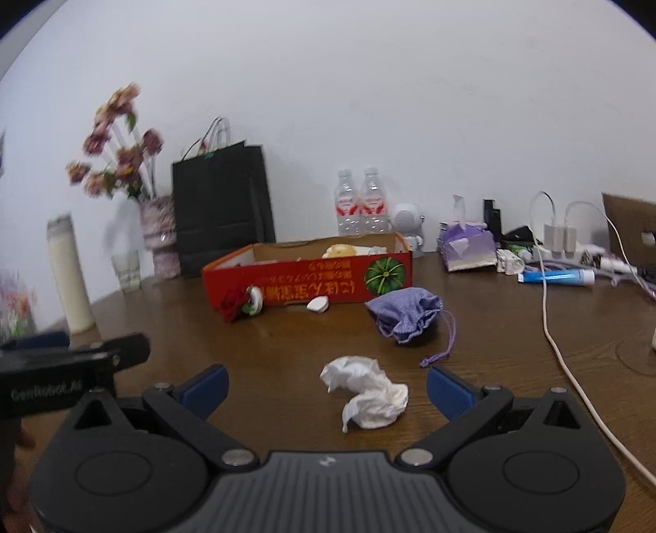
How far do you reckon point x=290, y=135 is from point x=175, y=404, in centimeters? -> 79.8 centimeters.
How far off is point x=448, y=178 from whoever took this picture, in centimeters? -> 69.7 centimeters.
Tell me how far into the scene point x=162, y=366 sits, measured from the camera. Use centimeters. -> 31.1 centimeters.
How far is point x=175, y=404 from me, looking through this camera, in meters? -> 0.075 meters.
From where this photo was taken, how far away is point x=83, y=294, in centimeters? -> 44.9 centimeters.
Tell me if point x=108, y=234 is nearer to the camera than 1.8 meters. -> Yes.
